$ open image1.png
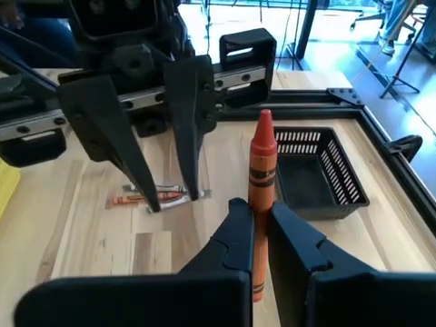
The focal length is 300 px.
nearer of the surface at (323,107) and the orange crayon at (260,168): orange crayon at (260,168)
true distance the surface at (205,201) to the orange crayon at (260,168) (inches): 13.3
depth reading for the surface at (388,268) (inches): 14.1
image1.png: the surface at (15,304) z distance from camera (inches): 12.5
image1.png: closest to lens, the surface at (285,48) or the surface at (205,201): surface at (205,201)
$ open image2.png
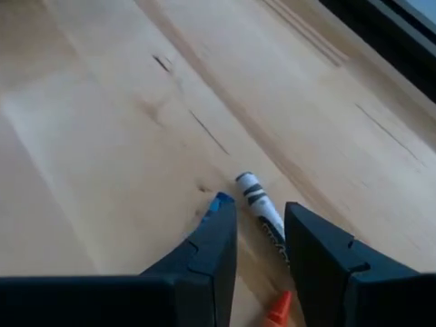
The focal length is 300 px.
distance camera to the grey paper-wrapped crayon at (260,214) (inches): 4.8
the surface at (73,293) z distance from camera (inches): 1.4
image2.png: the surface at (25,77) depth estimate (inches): 6.1
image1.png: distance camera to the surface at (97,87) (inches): 6.2
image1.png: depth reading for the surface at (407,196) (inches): 17.4
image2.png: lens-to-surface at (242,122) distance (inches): 5.8
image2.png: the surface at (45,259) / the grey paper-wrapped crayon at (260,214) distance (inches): 3.5
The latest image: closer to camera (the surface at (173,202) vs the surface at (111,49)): surface at (173,202)
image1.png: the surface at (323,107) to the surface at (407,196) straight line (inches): 8.8
